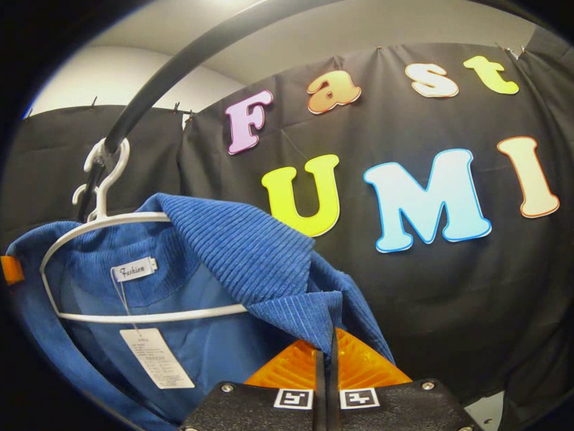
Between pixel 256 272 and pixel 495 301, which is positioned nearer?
pixel 256 272

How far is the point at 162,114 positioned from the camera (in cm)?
114.2

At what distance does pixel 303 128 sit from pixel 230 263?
86.2 cm

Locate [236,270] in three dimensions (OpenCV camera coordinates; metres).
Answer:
(-0.034, 0.039, 0.136)

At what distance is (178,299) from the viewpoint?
0.585 feet

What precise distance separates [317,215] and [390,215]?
0.863 feet

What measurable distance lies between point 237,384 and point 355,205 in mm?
709

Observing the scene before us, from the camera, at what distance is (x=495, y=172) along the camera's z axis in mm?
457

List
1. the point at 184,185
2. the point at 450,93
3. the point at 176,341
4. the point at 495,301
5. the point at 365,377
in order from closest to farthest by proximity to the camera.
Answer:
1. the point at 365,377
2. the point at 176,341
3. the point at 495,301
4. the point at 450,93
5. the point at 184,185

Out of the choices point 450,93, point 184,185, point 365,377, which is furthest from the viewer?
point 184,185

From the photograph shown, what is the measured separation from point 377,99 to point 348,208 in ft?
1.669

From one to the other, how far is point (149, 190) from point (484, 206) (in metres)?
1.444

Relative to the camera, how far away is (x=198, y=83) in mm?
1693

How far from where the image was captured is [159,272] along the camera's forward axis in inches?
6.92

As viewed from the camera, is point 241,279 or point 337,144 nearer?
point 241,279

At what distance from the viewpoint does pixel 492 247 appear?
17.71 inches

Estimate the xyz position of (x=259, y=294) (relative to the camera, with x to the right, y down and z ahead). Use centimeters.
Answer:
(-1.9, 5.5, 13.0)

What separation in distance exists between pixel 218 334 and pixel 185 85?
87.04 inches

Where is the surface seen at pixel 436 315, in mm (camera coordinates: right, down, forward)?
(447, 349, 503)

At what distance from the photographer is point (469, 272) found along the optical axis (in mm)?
478

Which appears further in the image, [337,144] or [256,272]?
[337,144]

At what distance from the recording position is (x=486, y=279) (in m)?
0.444

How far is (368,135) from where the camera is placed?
71.6 centimetres
